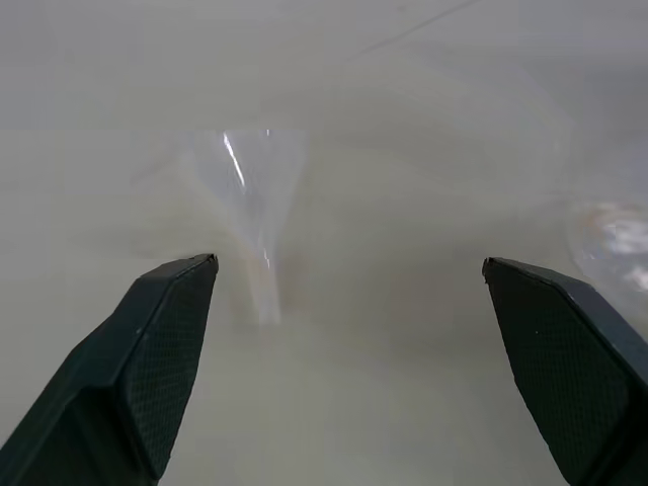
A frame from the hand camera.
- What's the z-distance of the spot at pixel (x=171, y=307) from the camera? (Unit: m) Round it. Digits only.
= 0.07
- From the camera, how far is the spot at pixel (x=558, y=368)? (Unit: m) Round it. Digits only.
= 0.07
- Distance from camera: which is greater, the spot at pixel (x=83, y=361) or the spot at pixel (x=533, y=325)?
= spot at pixel (x=533, y=325)
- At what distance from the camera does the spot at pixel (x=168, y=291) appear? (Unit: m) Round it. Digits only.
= 0.07
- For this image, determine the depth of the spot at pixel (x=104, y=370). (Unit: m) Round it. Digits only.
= 0.06
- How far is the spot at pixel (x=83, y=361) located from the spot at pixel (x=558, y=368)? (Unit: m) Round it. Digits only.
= 0.08
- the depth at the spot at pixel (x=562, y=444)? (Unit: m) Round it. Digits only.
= 0.07
